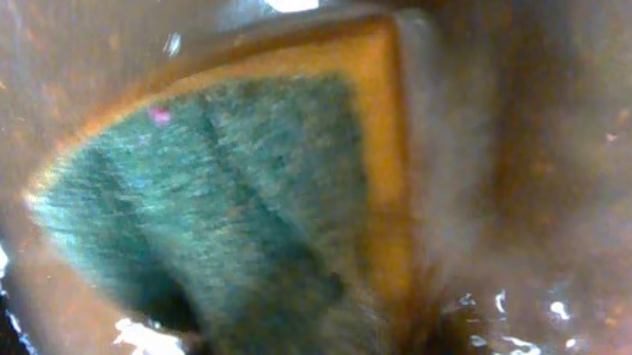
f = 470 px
Query: What's the depth of the spot at pixel (339, 270) in this frame? Use mm. Leave out the unit.
Result: 76
Query: If I'm looking through this camera, how far away is the spot at pixel (602, 155)? Use mm. Leave out the unit.
Result: 79
Query: Estimate how far from the lens the spot at pixel (507, 315) is. Use mm. Leave out the unit.
Result: 95
Query: Along the viewing direction, how far away is the spot at pixel (25, 144)? Use mm. Leave out the unit.
Result: 88
Query: need distance the spot at pixel (467, 191) to the spot at pixel (507, 315)
Use mm. Leave out the unit.
Result: 29
Query: If I'm looking through this camera, how far away is the spot at pixel (572, 184)? Use mm. Leave out the unit.
Result: 82
